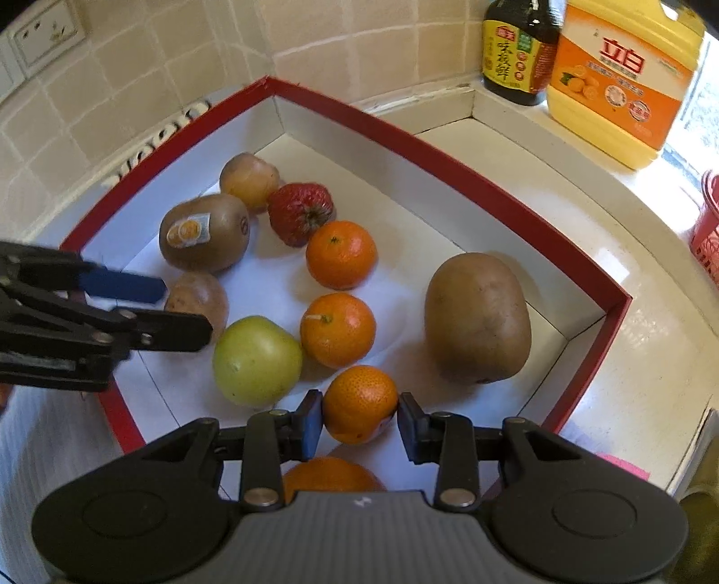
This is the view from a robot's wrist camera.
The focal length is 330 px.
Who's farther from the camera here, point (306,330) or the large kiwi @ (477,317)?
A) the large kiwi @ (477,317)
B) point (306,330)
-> B)
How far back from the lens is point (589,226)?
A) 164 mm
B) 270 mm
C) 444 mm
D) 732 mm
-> B)
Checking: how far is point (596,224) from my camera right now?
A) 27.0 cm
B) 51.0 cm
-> A)
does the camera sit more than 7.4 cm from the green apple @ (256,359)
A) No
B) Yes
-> B)
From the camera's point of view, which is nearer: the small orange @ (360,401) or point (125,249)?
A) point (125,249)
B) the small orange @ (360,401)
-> B)
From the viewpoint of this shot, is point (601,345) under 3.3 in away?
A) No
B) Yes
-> A)
